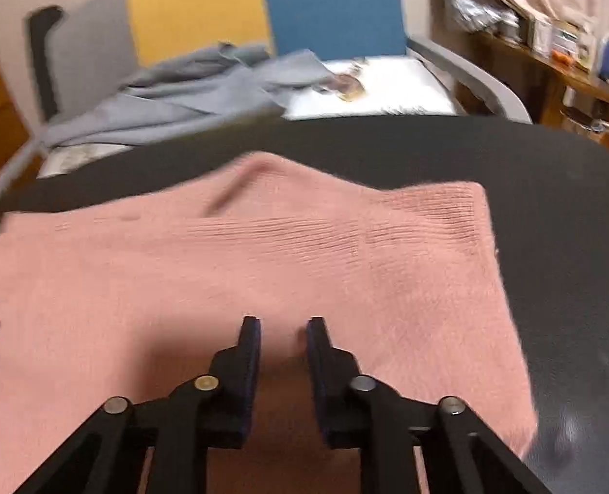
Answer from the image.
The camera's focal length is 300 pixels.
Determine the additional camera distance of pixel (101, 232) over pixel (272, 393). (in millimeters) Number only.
68

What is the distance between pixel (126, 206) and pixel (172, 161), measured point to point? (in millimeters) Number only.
109

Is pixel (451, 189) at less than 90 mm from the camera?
no

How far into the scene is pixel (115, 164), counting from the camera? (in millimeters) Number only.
305

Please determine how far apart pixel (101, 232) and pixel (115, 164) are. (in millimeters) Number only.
182

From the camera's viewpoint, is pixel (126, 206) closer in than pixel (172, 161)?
yes

